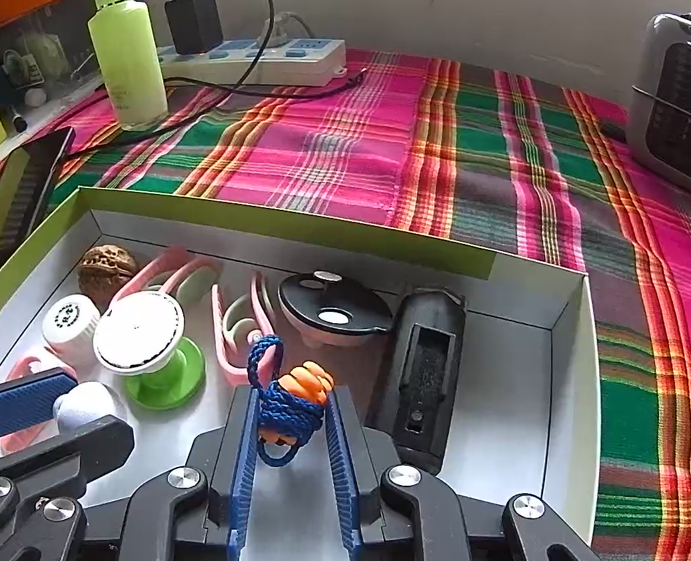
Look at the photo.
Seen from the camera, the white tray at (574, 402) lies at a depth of 119 millimetres.
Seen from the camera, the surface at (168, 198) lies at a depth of 170 millimetres.
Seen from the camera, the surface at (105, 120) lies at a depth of 326 millimetres.
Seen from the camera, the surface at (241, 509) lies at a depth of 72 millimetres.
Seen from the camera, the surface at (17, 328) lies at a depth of 153 millimetres.
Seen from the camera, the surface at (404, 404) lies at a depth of 120 millimetres.
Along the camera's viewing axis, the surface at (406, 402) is 121 millimetres out.
